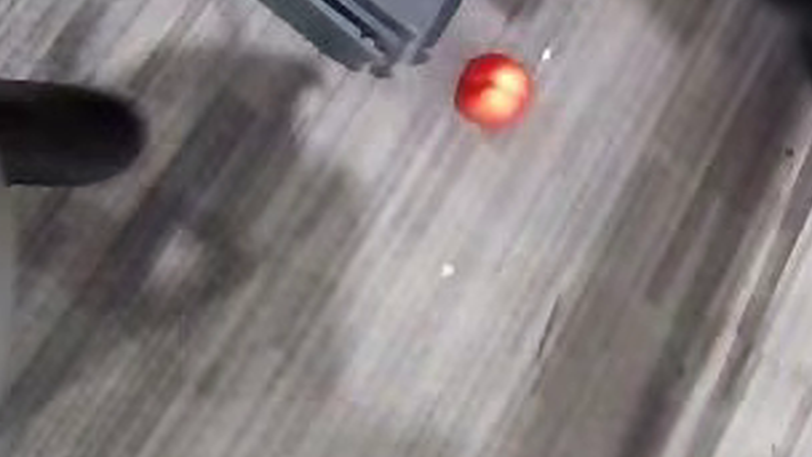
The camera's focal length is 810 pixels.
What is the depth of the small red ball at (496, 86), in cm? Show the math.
True size ≈ 6.0 cm
Edge pixels: (477, 124), (511, 57)
Apparent size = √((511 − 477)² + (124 − 57)²) = 75 px
Depth = focal length × true size / apparent size = 810 × 6.0 / 75 = 64.8 cm
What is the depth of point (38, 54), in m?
0.56
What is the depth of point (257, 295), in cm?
61.7
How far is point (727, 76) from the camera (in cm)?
80.2
